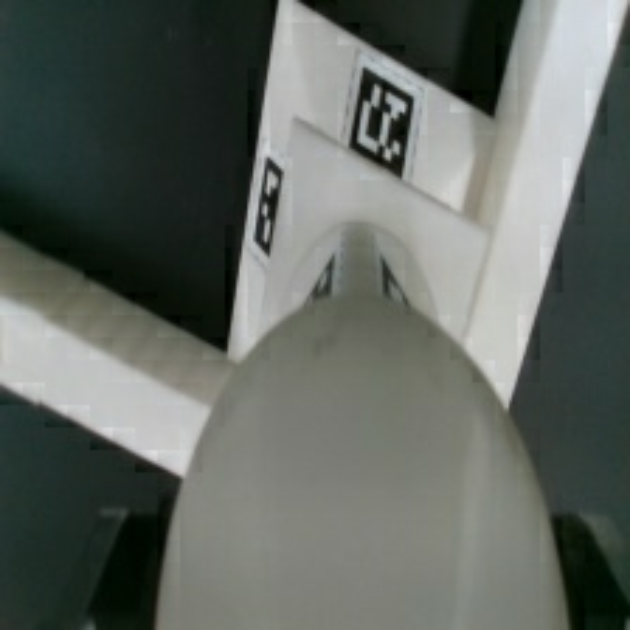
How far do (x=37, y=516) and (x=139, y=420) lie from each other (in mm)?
91

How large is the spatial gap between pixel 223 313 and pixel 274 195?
0.045 meters

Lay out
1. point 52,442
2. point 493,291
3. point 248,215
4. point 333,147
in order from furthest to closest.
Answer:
1. point 52,442
2. point 248,215
3. point 493,291
4. point 333,147

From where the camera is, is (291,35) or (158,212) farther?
(158,212)

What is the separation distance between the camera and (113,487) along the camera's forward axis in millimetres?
216

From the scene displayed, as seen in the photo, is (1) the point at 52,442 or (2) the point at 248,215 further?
(1) the point at 52,442

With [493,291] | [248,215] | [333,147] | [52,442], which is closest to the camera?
[333,147]

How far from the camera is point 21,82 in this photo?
181 millimetres

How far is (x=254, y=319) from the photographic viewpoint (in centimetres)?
18.2

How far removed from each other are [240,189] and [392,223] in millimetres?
85

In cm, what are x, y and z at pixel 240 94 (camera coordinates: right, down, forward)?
(-3.2, -4.9, 17.8)

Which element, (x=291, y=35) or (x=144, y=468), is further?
(x=144, y=468)

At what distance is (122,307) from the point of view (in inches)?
7.47

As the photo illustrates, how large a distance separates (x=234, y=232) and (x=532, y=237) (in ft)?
0.378

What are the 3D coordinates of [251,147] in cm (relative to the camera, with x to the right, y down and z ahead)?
(-2.8, -3.7, 18.2)

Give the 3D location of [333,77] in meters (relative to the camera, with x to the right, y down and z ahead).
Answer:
(0.005, -0.047, 0.160)

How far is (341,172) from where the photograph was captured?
11.8 centimetres

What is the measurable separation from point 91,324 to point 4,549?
11.0 centimetres

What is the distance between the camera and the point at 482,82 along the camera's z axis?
0.569 feet

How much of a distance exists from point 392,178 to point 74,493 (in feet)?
0.605

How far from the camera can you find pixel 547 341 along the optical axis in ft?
0.632

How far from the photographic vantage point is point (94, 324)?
175mm

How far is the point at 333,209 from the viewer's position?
120 mm
